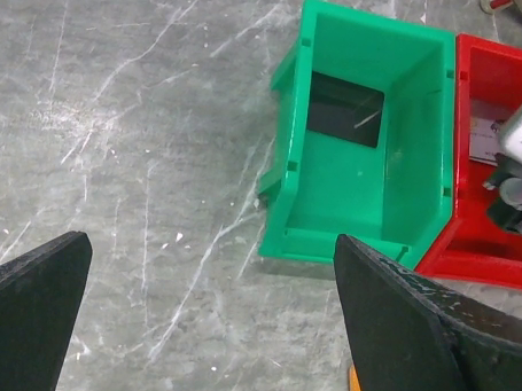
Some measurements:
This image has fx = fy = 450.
How far is the green bin at (379, 188) in front of your fingers, counting only the gripper's forward direction? Use a full sentence.
The approach depth from the fingertips to the green bin at (379, 188) is about 16.8 centimeters.
How far must I translate sideways so my jaws align with the red bin at (498, 73)? Use a full sentence.
The horizontal offset in the image from the tool tip to the red bin at (498, 73) is 21.5 centimeters to the right.
Which way to the green bin at (379, 188) from the tool tip, left or right? Use a full sentence.
Horizontally, the green bin at (379, 188) is offset from the gripper to the right.
Give the along-axis distance from the fingertip plane to the red bin at (498, 73). Use a full sentence.
The approach depth from the fingertips to the red bin at (498, 73) is about 22.7 centimeters.
